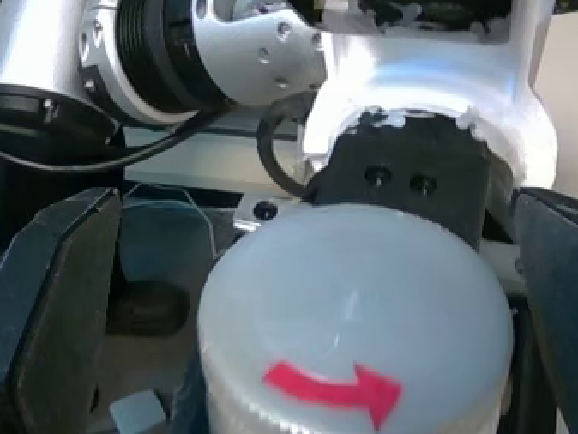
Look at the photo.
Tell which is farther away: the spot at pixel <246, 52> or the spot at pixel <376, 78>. the spot at pixel <246, 52>
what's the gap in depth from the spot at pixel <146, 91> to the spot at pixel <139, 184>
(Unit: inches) 45.2 inches
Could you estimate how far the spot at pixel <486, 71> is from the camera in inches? 7.9 inches
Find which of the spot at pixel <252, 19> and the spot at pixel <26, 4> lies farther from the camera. the spot at pixel <26, 4>
